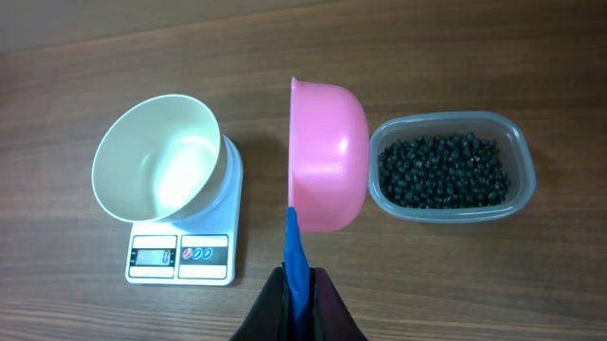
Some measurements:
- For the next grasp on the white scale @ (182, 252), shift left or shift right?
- left
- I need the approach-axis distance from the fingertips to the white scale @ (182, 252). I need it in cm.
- about 24.5 cm
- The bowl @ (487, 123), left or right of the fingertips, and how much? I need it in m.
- right: 0.204 m
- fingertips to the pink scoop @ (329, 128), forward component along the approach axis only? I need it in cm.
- about 3.8 cm
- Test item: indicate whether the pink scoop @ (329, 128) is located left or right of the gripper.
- right
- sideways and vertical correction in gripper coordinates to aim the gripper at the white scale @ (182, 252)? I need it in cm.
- left: 15.4 cm, then down: 19.1 cm
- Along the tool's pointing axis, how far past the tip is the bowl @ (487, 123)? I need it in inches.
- about 10.1 in
